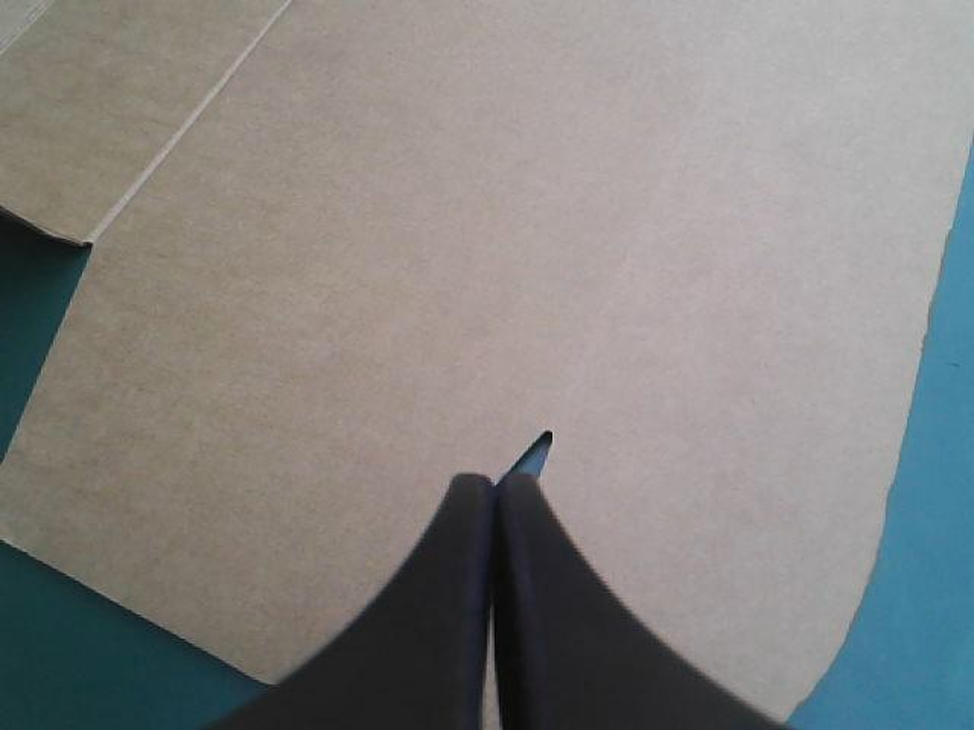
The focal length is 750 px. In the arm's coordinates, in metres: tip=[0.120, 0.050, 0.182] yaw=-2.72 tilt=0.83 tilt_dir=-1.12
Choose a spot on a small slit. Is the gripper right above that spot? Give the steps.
Small slit: pixel (534, 449)
Going straight down, the gripper lands at: (494, 605)
Offset right in the image ~ 0.013 m
Offset up in the image ~ 0.046 m
Image right, in the arm's axes = (cos(yaw), sin(yaw)) = (cos(-2.72), sin(-2.72)) = (-0.912, -0.409)
Image up, in the arm's axes = (-sin(yaw), cos(yaw)) = (0.409, -0.912)
Move = offset right * image right + offset up * image up = 0.013 * (-0.912, -0.409) + 0.046 * (0.409, -0.912) = (0.007, -0.047) m
New position = tip + move = (0.120, 0.050) + (0.007, -0.047) = (0.127, 0.003) m
Distance to move = sqrt(0.007**2 + (-0.047)**2) = 0.048 m
Lined up (within 0.02 m)? 0.048 >= 0.02, so no
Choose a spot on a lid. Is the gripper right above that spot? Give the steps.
Lid: pixel (531, 228)
Going straight down, the gripper lands at: (494, 605)
Offset right in the image ~ 0.013 m
Offset up in the image ~ 0.128 m
Image right, in the arm's axes = (cos(yaw), sin(yaw)) = (cos(-2.72), sin(-2.72)) = (-0.912, -0.409)
Image up, in the arm's axes = (-sin(yaw), cos(yaw)) = (0.409, -0.912)
Move = offset right * image right + offset up * image up = 0.013 * (-0.912, -0.409) + 0.128 * (0.409, -0.912) = (0.040, -0.122) m
New position = tip + move = (0.120, 0.050) + (0.040, -0.122) = (0.160, -0.072) m
Distance to move = sqrt(0.040**2 + (-0.122)**2) = 0.128 m
Lined up (within 0.02 m)? 0.128 >= 0.02, so no
